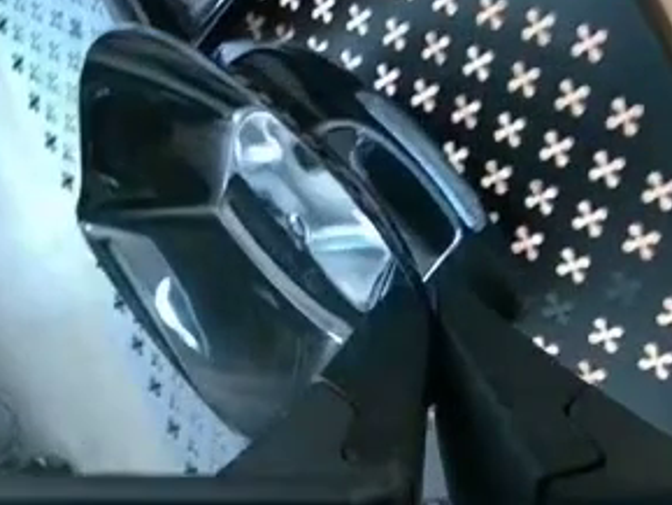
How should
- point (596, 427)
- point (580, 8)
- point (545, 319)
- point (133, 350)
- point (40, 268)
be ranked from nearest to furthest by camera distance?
point (596, 427), point (580, 8), point (545, 319), point (133, 350), point (40, 268)

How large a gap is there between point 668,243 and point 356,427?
0.328 feet

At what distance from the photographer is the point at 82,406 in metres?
2.292

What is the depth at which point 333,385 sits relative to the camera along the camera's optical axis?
2.95 inches

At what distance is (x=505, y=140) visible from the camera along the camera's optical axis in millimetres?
160

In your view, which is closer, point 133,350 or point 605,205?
point 605,205

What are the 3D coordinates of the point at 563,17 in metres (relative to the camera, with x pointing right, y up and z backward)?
(0.045, 0.046, -0.143)

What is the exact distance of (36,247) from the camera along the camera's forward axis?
7.287ft

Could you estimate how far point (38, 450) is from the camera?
2.537 metres

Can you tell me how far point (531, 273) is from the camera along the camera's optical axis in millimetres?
164

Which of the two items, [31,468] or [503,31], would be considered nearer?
[503,31]

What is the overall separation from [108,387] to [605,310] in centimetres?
216.8

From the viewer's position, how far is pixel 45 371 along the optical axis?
2379 millimetres

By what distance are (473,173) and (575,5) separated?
0.043 metres

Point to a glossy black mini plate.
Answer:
(231, 224)

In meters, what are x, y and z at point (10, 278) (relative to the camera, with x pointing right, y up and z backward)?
(-0.995, -0.075, -2.360)

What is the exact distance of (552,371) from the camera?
0.078 m
